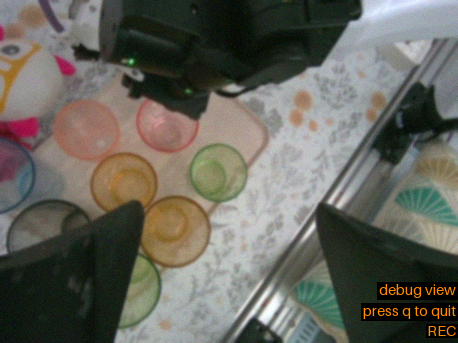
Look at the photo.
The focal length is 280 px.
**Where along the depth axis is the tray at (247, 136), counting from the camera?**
20.1 in

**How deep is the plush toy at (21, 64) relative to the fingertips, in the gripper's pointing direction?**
10.1 in

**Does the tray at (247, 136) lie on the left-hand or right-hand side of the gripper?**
right

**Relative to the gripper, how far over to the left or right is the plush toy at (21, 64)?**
left by 10.8 in

